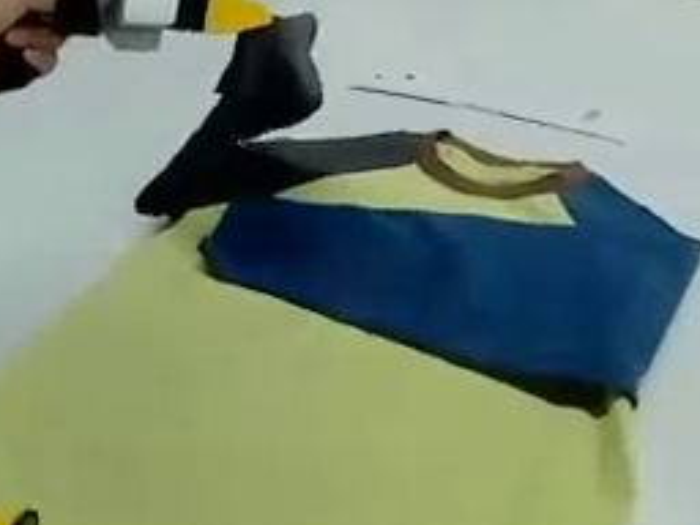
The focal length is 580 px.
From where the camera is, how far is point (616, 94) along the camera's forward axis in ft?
1.693

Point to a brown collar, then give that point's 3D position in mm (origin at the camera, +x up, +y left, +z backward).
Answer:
(485, 168), at (72, -104, -428)

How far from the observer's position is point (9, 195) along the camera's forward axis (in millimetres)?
533

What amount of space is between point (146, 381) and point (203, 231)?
135 mm

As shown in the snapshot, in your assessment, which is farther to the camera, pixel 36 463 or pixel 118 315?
pixel 118 315

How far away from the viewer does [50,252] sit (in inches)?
17.03

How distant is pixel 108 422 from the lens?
0.949 feet

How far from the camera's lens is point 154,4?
264mm

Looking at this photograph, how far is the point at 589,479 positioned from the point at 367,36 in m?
0.652

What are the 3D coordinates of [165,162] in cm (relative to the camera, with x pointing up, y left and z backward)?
(9.5, 17.7, -52.5)

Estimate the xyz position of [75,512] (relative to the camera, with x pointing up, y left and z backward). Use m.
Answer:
(-0.126, 0.138, -0.245)

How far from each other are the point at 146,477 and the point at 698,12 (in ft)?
3.098

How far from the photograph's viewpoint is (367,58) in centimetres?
66.6

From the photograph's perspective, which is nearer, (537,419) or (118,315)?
(537,419)

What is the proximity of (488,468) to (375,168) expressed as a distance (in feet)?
0.893

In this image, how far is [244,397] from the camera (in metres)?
0.293

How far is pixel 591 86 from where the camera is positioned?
0.537 m

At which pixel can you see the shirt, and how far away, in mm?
[302,490], 246 mm

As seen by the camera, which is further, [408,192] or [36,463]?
[408,192]
